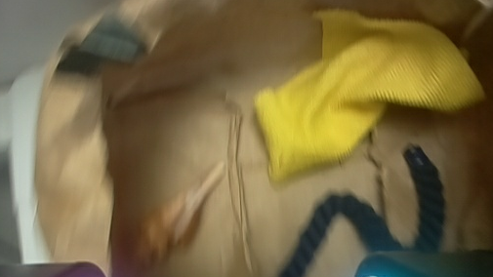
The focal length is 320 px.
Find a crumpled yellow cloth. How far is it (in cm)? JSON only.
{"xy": [364, 98], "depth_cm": 18.9}
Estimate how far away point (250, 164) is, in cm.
22.0
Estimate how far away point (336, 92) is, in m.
0.199
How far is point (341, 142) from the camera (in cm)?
20.9
